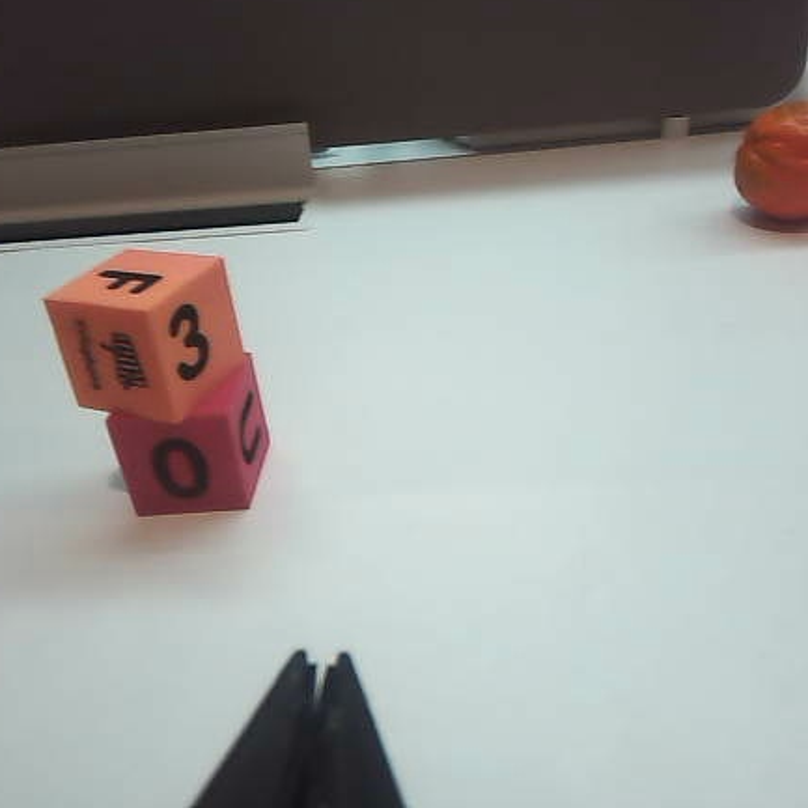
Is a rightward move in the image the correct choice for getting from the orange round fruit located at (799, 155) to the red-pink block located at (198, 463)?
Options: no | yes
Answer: no
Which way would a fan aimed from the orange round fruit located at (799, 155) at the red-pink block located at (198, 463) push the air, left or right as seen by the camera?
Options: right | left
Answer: left
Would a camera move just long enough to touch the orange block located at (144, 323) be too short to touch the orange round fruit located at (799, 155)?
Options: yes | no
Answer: yes
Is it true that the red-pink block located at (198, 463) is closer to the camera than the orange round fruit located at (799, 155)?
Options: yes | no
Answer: yes
